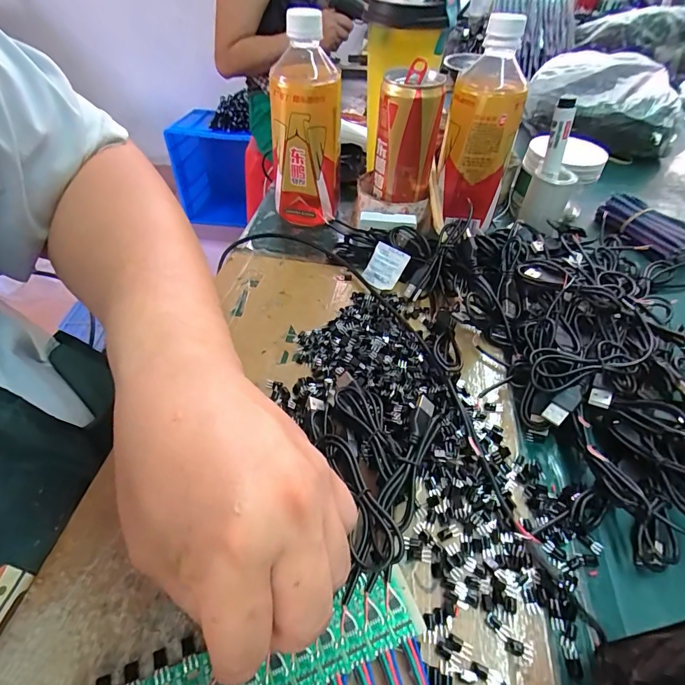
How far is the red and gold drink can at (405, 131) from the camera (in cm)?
39.0
